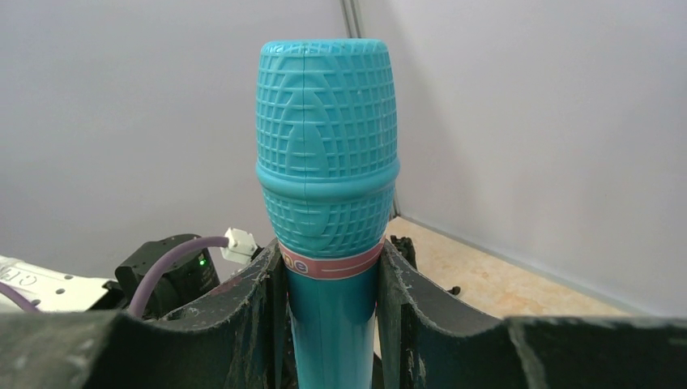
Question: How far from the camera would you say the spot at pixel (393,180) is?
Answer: 10.4cm.

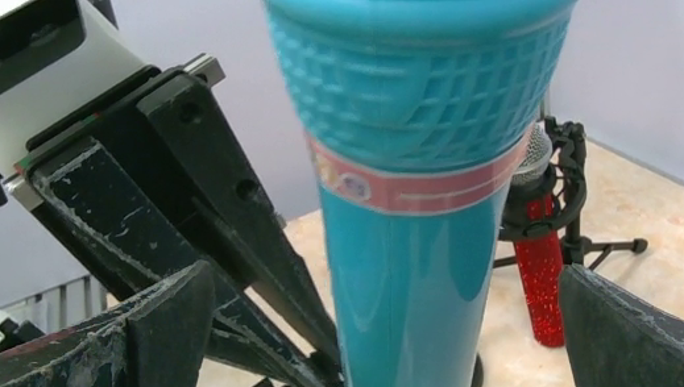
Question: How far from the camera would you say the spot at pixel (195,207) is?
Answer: 19.9cm.

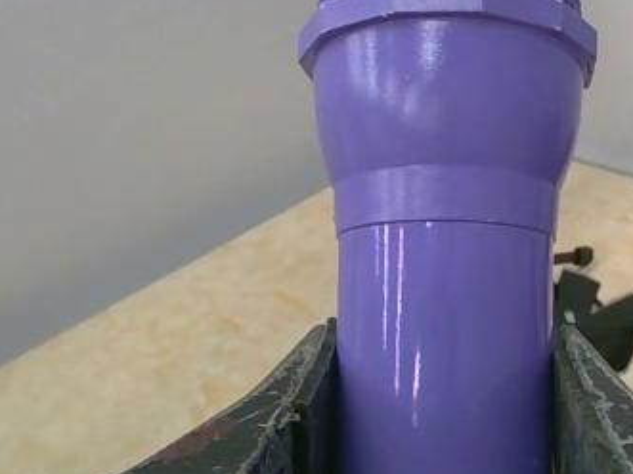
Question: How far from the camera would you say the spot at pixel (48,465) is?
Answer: 65.1cm.

